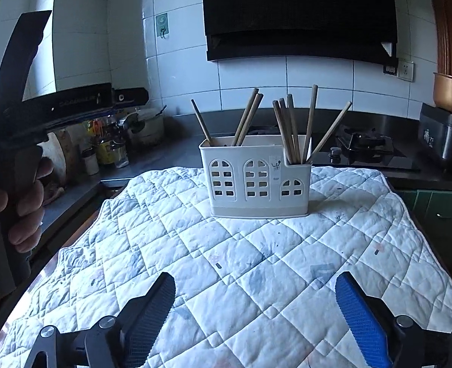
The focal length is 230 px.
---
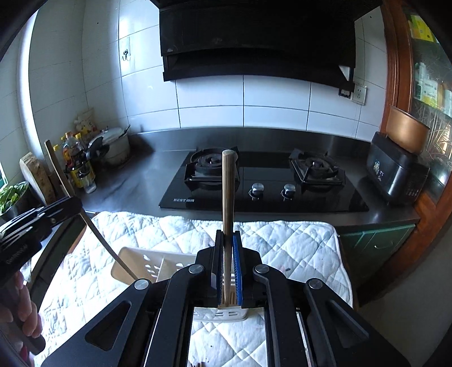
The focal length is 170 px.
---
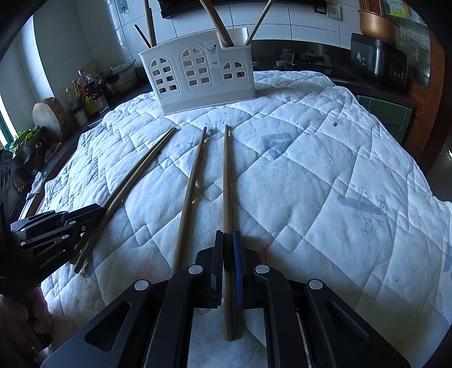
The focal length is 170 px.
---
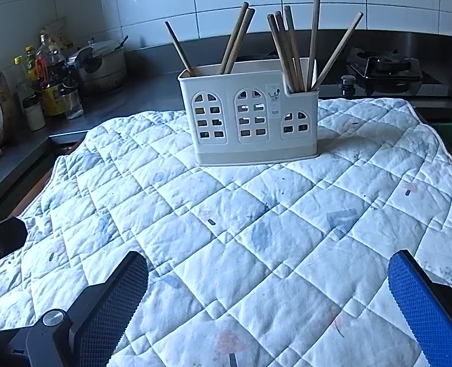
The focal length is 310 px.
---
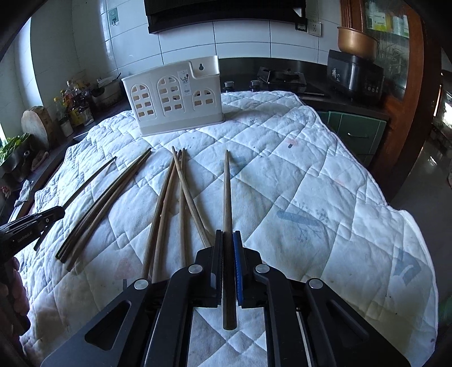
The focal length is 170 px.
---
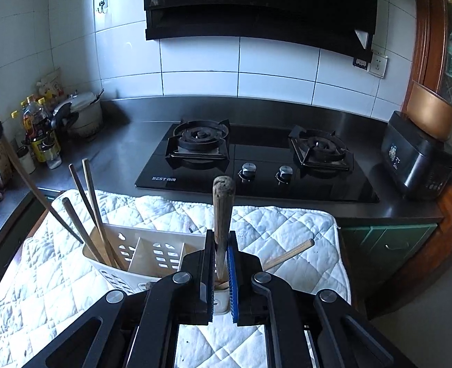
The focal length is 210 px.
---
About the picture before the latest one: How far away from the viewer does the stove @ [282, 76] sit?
0.654 m.
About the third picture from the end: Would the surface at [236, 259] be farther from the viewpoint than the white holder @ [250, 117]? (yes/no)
No.
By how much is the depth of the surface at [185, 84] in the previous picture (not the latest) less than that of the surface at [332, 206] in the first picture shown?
0.167 m.
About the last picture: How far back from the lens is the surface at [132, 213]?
0.456 m.
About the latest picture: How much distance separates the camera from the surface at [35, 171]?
0.614 m.
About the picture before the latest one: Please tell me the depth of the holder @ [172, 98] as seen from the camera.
0.289 m.
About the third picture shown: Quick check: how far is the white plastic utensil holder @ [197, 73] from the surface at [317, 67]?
0.616 m.
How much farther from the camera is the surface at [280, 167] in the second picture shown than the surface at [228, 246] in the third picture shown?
0.599 m.
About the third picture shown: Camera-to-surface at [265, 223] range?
0.132 m.
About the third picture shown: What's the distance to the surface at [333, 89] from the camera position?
0.290 m.
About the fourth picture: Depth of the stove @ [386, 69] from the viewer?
0.794 m.
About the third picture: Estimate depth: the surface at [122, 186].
0.185 m.
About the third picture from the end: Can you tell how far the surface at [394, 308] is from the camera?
0.228 m.
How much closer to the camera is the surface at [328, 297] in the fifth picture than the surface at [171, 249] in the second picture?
0.334 m.
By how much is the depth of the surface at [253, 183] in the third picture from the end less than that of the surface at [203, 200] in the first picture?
0.100 m.
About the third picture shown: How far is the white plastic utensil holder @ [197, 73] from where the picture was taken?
0.245 m.
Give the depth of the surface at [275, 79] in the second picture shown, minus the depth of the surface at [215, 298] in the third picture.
0.596 m.
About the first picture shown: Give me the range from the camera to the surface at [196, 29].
0.991 m.
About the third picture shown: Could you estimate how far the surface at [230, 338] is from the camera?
0.080 m.
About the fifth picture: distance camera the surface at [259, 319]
0.111 m.
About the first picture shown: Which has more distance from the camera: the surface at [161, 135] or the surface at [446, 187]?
The surface at [161, 135].
